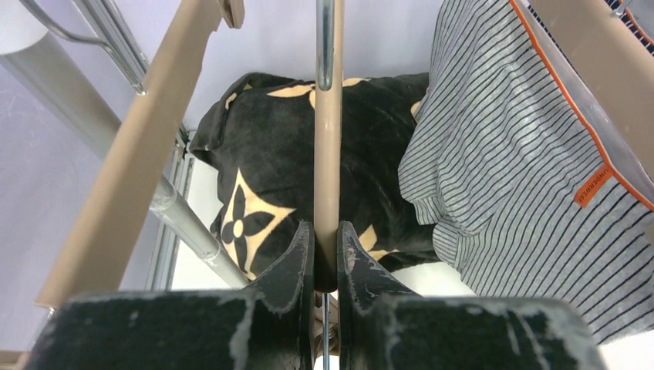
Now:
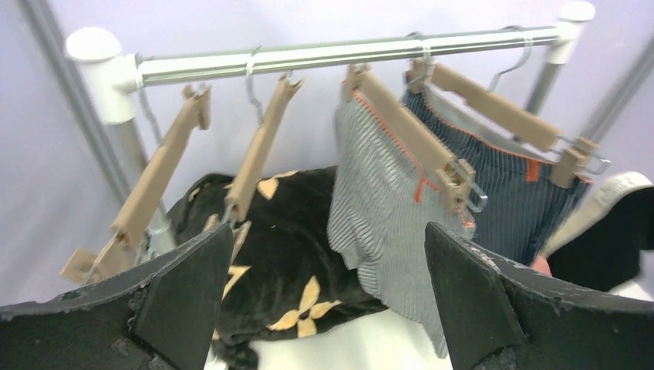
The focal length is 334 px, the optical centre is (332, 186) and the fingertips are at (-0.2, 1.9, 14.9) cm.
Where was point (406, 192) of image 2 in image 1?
[550, 170]
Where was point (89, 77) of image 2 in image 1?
out of view
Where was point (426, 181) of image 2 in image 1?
[611, 174]
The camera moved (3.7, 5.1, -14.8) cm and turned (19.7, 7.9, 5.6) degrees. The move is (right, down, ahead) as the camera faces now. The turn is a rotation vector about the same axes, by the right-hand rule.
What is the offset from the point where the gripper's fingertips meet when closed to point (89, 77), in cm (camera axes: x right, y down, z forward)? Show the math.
In image 1: out of view, so can't triangulate
Depth ≈ 21.9 cm
Right of the camera ≈ -16.2 cm
Down from the camera ≈ -7.2 cm
From the fingertips = (right, down, depth) - fingertips = (-16.2, -7.2, 21.9) - (-0.2, 1.9, 14.9) = (-16.0, -9.1, 7.0) cm
If I closed now, would that point be between the fingertips? no
